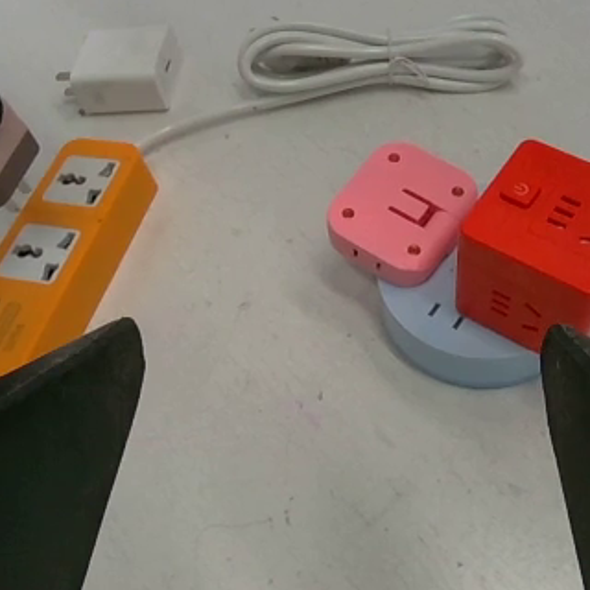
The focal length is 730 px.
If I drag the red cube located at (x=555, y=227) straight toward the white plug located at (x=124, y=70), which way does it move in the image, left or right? left
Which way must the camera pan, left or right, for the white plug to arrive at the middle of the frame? left
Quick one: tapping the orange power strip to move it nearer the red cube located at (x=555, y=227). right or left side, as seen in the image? left
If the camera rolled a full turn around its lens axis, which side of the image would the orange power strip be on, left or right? left
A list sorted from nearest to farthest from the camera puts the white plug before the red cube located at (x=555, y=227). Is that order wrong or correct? wrong
